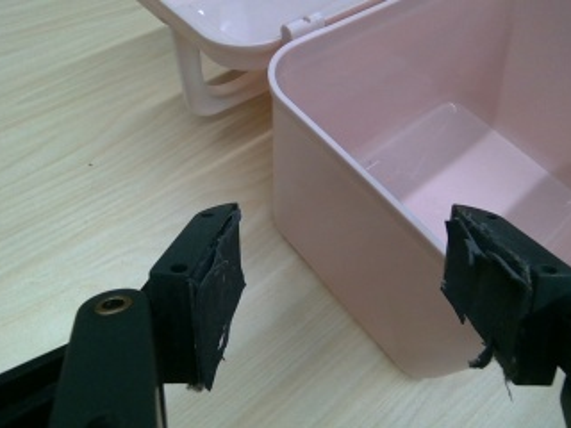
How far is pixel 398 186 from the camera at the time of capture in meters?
0.288

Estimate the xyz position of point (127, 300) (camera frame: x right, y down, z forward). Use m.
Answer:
(-0.028, 0.015, 0.071)

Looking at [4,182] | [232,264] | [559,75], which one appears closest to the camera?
[232,264]

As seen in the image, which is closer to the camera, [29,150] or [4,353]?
[4,353]

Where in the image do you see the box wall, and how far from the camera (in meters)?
[327, 179], 0.162 meters

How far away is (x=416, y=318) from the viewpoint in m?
0.166

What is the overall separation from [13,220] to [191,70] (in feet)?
0.499

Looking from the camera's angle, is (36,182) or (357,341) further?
(36,182)

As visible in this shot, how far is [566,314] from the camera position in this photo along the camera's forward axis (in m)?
0.066

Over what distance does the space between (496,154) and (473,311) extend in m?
0.269

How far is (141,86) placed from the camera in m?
0.330

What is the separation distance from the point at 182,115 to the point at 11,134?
0.123 m

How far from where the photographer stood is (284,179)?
0.202 metres

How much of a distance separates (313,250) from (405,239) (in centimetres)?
9.5

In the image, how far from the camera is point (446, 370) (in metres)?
0.177

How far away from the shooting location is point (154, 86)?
0.330 metres

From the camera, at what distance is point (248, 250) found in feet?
0.848

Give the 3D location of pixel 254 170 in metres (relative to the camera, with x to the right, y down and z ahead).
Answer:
(-0.023, -0.033, 0.291)
